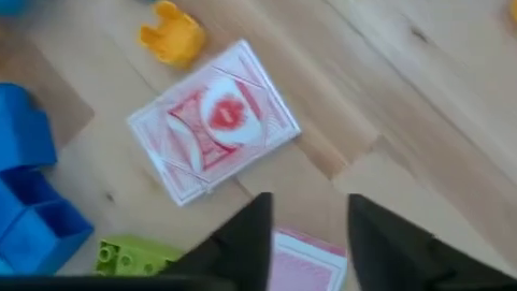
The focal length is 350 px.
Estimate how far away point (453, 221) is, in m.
0.214
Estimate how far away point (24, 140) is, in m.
0.227
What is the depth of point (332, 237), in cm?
22.5
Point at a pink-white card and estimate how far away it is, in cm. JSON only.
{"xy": [217, 122], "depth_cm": 21.4}
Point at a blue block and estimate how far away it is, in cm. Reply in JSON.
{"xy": [10, 130], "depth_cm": 22.2}
